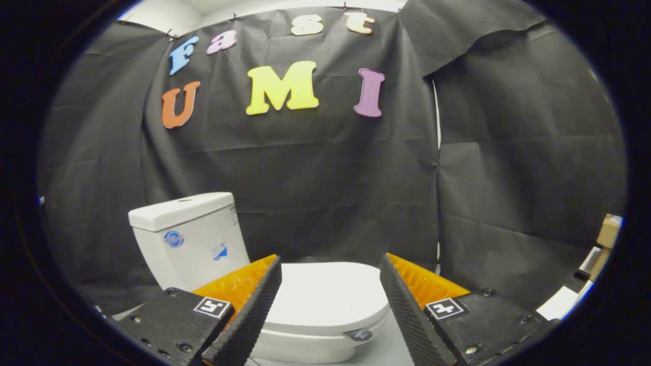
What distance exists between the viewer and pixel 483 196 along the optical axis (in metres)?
0.610

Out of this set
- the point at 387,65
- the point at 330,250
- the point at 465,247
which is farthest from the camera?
the point at 330,250

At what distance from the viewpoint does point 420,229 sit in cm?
98.0

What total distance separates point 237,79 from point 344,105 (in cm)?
63.2

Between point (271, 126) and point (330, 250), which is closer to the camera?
point (271, 126)

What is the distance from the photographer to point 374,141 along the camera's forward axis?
40.04 inches

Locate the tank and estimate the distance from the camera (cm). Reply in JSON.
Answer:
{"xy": [192, 236], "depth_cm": 38.8}

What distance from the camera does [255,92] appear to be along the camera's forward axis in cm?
91.2

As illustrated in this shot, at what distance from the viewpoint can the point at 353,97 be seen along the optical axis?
3.120 feet

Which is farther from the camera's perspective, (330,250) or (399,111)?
(330,250)

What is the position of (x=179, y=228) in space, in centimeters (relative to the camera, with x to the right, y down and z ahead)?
(-33.4, 11.9, 34.7)

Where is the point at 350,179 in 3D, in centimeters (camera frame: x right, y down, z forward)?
(13.0, -2.2, 105.2)

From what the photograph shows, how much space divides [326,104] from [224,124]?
0.562 meters

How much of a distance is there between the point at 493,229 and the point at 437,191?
0.409 meters

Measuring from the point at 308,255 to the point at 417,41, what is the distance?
5.165 ft

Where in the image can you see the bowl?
[306, 347]

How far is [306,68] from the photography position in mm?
899

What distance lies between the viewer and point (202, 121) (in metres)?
0.911

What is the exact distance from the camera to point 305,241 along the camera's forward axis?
1117mm
